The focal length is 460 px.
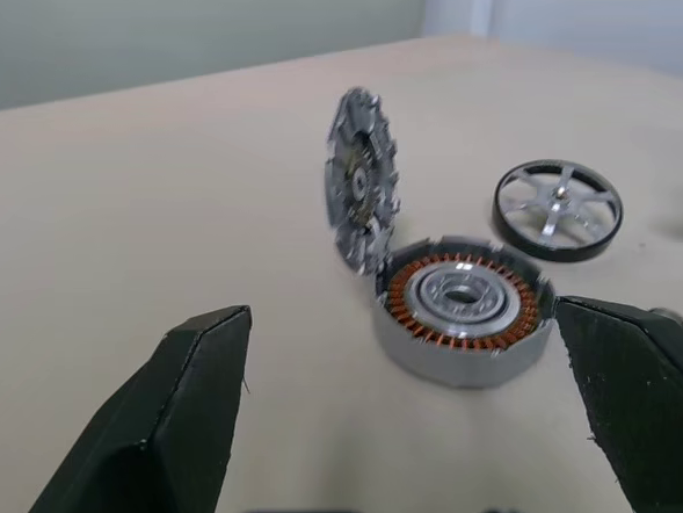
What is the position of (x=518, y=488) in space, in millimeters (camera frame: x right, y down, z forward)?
(58, 76, 145)

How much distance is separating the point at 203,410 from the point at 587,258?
8.95 inches

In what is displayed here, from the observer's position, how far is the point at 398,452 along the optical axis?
158 mm

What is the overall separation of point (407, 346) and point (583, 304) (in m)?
0.089

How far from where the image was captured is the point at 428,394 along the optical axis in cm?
18.1

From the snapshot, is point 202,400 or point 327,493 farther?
point 327,493

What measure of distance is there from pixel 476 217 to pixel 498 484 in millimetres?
165

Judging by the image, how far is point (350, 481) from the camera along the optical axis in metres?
0.147

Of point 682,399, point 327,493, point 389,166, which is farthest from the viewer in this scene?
point 389,166

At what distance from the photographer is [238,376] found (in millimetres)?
98

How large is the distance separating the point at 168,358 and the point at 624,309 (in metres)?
0.082

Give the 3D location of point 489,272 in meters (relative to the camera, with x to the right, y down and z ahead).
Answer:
(0.065, 0.007, 0.200)

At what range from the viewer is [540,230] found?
251 millimetres

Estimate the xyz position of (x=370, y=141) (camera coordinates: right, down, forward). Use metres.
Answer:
(0.012, -0.047, 0.189)

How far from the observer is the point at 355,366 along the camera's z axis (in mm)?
193

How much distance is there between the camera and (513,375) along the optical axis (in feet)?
0.582

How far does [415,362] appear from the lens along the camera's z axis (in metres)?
0.176

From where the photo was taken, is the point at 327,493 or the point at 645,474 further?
the point at 327,493

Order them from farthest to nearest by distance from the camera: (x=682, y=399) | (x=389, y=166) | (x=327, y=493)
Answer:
1. (x=389, y=166)
2. (x=327, y=493)
3. (x=682, y=399)

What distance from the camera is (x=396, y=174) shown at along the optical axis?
212 millimetres

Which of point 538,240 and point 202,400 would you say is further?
point 538,240

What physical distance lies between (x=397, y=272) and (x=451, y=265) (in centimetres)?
2.5

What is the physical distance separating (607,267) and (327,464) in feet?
0.594
